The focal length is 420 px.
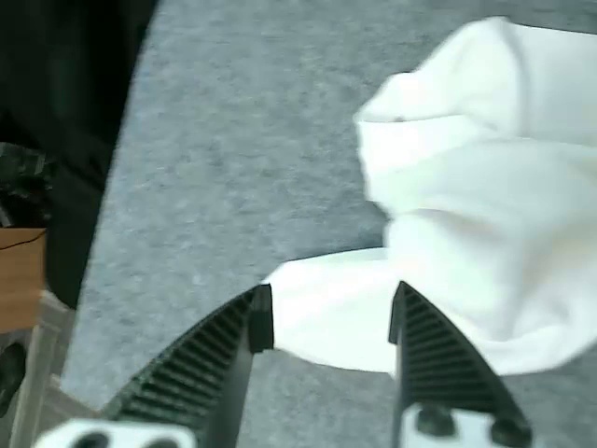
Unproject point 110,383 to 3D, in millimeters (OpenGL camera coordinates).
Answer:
(-161, -136, -365)

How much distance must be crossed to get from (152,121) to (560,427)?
0.358 metres

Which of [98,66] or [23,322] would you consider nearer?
[98,66]

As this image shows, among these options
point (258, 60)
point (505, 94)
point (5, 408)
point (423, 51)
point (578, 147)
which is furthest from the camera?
point (5, 408)

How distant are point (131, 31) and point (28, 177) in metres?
1.257

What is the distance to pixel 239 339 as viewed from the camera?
10.5 cm

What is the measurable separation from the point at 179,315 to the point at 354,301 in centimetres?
16.6

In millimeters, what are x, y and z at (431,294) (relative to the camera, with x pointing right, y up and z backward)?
(66, -34, -206)

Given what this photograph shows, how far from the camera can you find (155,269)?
350 millimetres

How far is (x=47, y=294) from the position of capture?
53.79 inches

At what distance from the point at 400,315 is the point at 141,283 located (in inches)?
11.42

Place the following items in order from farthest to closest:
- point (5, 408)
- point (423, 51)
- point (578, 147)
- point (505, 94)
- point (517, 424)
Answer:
point (5, 408) > point (423, 51) > point (505, 94) > point (578, 147) > point (517, 424)

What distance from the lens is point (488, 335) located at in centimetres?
21.2

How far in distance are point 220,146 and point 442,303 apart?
0.205 m

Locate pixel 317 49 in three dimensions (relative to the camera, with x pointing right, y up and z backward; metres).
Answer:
(0.015, 0.125, -0.299)

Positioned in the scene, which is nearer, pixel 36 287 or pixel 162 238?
pixel 162 238

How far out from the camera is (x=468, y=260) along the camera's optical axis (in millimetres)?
195

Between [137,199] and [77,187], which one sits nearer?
[137,199]

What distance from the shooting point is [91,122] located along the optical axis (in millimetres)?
377

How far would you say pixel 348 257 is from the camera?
26.6 cm

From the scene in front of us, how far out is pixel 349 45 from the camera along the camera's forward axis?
291 millimetres

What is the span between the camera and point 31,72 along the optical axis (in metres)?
0.496

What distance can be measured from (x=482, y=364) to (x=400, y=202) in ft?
0.460
